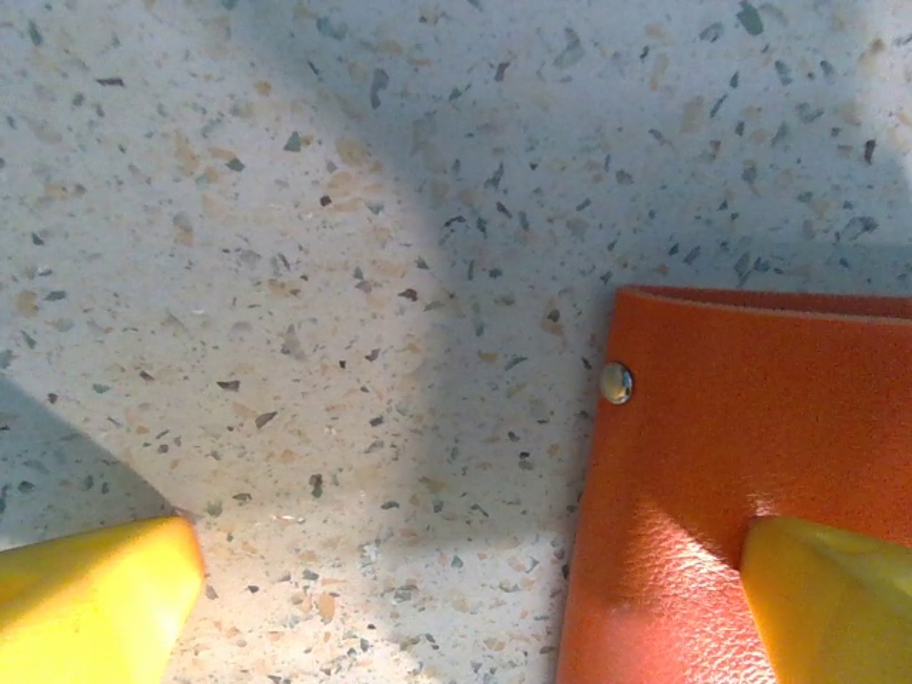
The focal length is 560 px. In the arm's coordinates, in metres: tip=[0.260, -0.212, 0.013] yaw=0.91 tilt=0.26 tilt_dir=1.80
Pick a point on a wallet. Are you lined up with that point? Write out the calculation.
Wallet: pixel (767, 402)
Where the gripper would land: (459, 527)
Offset right in the image ~ 0.045 m
Offset up in the image ~ 0.026 m
Image right, in the arm's axes = (cos(yaw), sin(yaw)) = (cos(0.91), sin(0.91)) = (0.614, 0.790)
Image up, in the arm's axes = (-sin(yaw), cos(yaw)) = (-0.790, 0.614)
Move = offset right * image right + offset up * image up = 0.045 * (0.614, 0.790) + 0.026 * (-0.790, 0.614) = (0.007, 0.052) m
Target = tip + move = (0.260, -0.212) + (0.007, 0.052) = (0.267, -0.160) m
Distance to move = sqrt(0.007**2 + 0.052**2) = 0.052 m
Lined up (within 0.02 m)? 0.052 >= 0.02, so no
